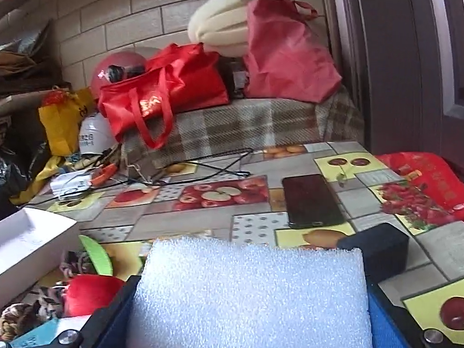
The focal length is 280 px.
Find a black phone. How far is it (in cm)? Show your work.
Position in the image: (311, 202)
Endpoints: (286, 205), (334, 197)
Span in the image = √((334 - 286)² + (205 - 197)²) = 49 px
Actual span ≈ 7.4 cm
Depth = focal length · actual span / span in the image = 280 · 7.4 / 49 = 42.3 cm
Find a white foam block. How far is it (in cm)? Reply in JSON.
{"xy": [217, 309], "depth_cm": 9.6}
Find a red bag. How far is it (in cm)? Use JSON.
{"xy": [288, 63], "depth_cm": 69.4}
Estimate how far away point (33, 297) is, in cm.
25.9
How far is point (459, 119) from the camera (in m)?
0.535
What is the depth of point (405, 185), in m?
0.399
